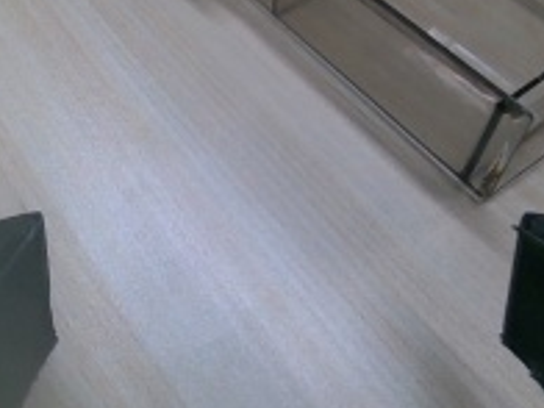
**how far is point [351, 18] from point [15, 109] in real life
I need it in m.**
0.087 m

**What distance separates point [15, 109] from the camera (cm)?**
15.2 cm

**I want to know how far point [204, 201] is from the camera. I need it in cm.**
13.8 cm

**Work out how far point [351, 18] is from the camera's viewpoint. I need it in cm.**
14.1 cm

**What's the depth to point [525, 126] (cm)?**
12.1 cm

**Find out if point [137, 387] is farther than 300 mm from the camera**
no

